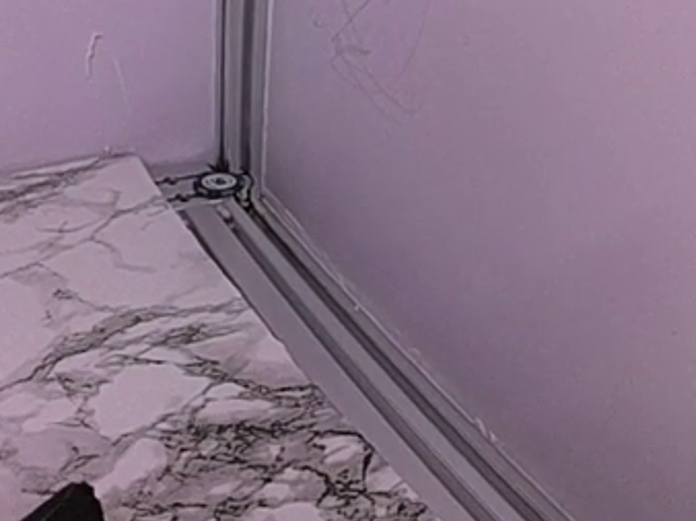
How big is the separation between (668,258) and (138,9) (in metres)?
0.393

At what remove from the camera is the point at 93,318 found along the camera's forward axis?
0.359m

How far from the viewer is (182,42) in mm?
499

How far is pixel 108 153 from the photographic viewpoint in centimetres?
51.7

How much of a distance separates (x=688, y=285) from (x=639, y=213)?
0.034 meters

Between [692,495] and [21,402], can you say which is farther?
[21,402]

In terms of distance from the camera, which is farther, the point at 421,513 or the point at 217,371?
the point at 217,371

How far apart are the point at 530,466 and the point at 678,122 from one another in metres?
0.194

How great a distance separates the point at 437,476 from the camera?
0.311 m

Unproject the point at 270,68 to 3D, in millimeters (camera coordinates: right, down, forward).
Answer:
(-56, -135, 492)

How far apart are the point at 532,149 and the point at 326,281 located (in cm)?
18.9

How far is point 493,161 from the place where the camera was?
318 millimetres

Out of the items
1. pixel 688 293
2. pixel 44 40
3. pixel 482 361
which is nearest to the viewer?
pixel 688 293

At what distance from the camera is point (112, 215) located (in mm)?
449

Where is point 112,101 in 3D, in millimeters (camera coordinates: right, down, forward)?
(-176, -113, 497)

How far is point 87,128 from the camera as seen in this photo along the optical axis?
0.499 m

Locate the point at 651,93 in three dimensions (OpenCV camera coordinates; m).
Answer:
(0.108, -0.058, 0.231)

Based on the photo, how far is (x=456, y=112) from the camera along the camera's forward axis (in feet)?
1.083

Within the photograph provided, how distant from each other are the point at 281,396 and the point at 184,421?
4.6cm

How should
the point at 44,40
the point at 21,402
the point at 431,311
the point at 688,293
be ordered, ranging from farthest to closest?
1. the point at 44,40
2. the point at 431,311
3. the point at 21,402
4. the point at 688,293

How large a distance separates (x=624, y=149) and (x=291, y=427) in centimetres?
18.2

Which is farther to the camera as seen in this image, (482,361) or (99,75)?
(99,75)

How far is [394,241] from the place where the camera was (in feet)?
1.341
